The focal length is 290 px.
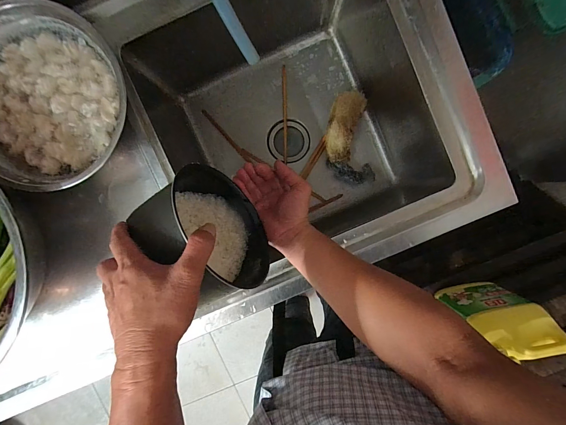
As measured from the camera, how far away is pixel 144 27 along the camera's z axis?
0.508 metres

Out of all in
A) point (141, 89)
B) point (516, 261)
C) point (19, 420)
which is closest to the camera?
point (141, 89)

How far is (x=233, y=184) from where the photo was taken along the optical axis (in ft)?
1.416

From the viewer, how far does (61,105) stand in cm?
46.4

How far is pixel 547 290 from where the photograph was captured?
3.437 feet

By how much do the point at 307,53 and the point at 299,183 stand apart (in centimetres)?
52.0

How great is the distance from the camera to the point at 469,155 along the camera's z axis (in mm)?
507

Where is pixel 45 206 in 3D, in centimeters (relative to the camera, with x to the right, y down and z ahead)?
(-42.1, -1.0, 51.2)

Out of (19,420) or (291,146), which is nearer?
(291,146)

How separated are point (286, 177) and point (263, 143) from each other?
0.410m

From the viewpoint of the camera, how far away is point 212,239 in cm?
28.8

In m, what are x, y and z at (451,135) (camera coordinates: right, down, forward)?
(0.297, -0.136, 0.507)

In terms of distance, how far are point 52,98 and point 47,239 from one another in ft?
0.808

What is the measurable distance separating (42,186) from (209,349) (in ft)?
3.797

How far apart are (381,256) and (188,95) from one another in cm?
62.9

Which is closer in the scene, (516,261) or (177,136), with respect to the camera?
(177,136)

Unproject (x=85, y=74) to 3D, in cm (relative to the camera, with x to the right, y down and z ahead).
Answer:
(-31.6, -22.1, 46.3)

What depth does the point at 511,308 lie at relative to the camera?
0.736 m

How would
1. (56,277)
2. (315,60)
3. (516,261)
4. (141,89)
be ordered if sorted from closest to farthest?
(56,277), (141,89), (315,60), (516,261)

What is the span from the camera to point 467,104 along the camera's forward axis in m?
0.500

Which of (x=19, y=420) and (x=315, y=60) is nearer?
(x=315, y=60)

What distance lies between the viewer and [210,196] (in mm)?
432

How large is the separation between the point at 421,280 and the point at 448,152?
77.9 cm
